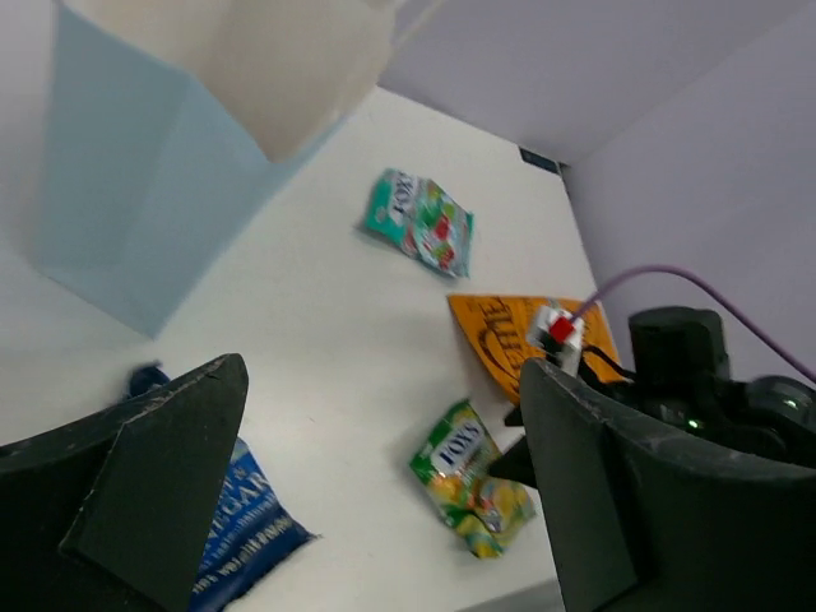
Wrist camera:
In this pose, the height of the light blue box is 26.8 cm.
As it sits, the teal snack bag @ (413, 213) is 4.2 cm tall.
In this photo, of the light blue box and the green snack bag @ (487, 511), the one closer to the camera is the light blue box.
